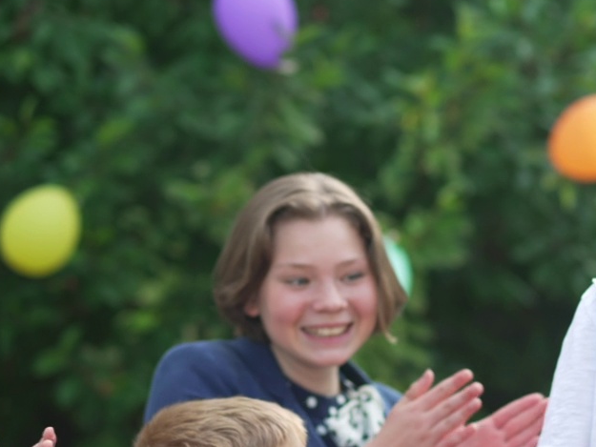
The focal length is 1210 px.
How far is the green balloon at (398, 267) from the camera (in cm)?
443.4
